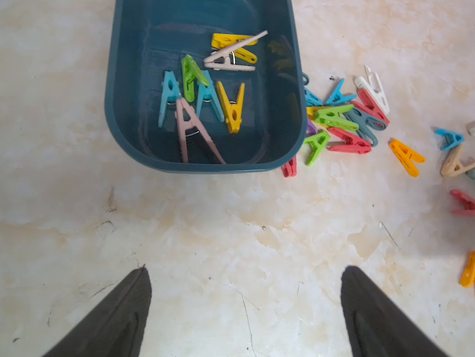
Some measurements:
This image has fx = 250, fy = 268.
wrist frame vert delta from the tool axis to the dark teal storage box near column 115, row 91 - Up 3.8 cm.
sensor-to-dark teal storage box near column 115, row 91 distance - 18.2 cm.
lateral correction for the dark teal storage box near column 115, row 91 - Left 9.2 cm.
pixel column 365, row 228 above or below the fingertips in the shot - Above.
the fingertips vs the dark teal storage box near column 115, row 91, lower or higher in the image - Lower.
